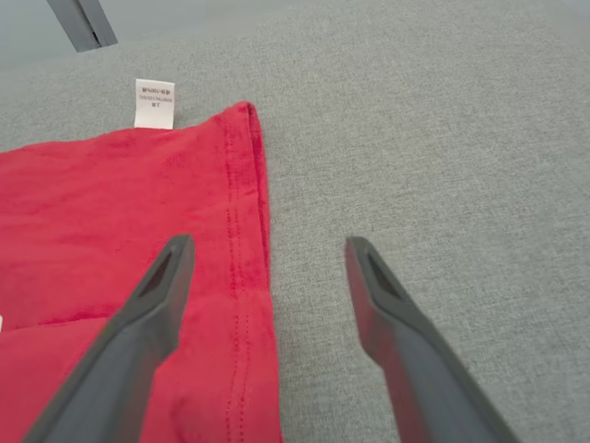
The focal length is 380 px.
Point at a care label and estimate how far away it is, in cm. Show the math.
Position in the image: (156, 92)
Endpoints: (153, 127), (156, 81)
Apparent size = sqrt((156 - 153)^2 + (127 - 81)^2) = 46 px
Real size ≈ 3.0 cm
Depth = focal length * real size / apparent size = 380 * 3.0 / 46 = 24.8 cm
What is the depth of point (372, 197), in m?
0.207
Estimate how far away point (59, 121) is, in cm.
29.4
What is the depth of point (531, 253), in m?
0.177
